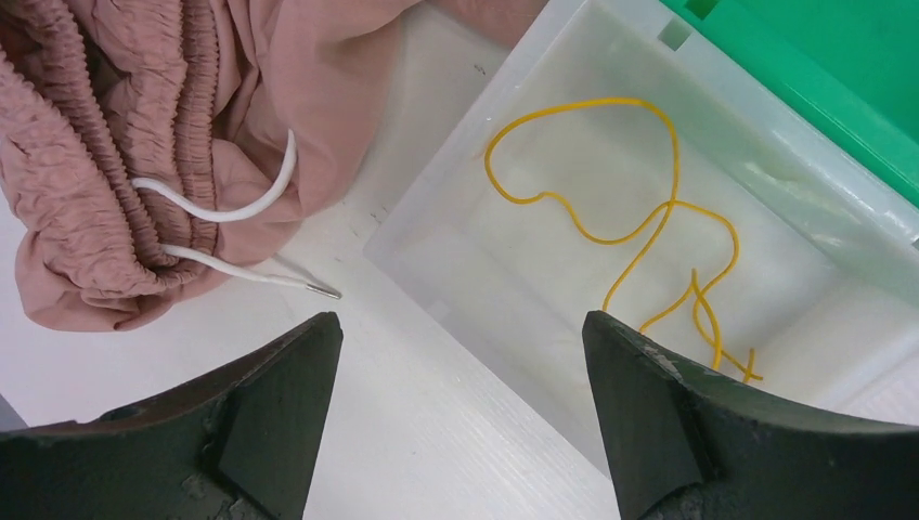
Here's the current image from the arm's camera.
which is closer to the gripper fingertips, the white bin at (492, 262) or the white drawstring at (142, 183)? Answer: white bin
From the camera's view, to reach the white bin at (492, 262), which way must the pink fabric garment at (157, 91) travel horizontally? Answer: right
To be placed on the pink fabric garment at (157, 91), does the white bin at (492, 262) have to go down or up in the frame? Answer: up
